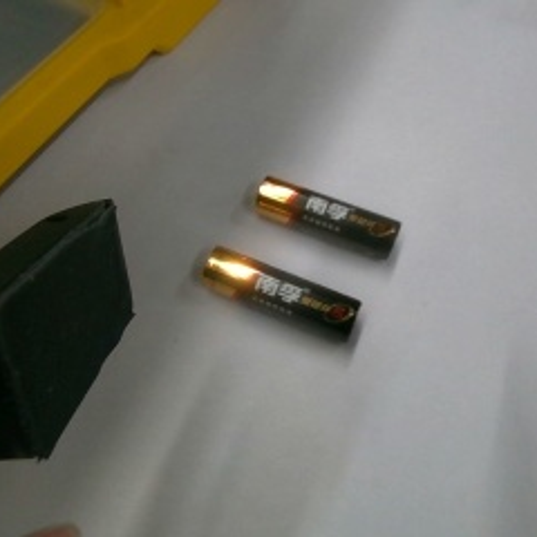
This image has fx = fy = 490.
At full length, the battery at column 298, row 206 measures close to five centimetres.
